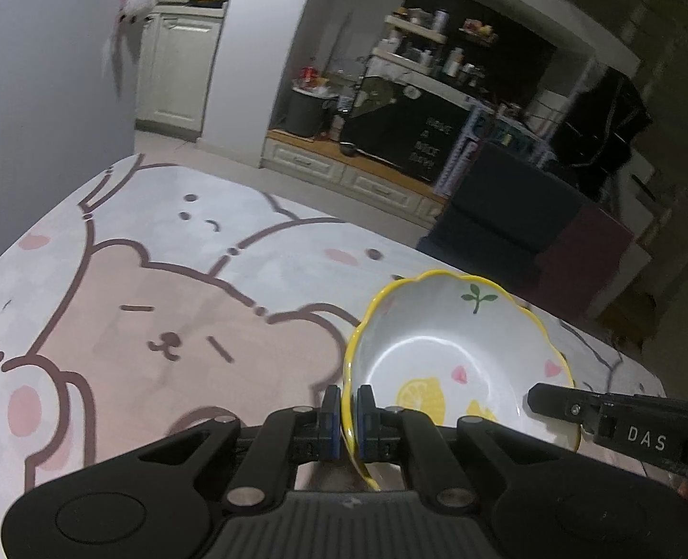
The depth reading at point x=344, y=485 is 0.26 m.
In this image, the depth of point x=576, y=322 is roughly 2.07 m.
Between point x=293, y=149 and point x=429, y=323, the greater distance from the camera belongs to point x=293, y=149.
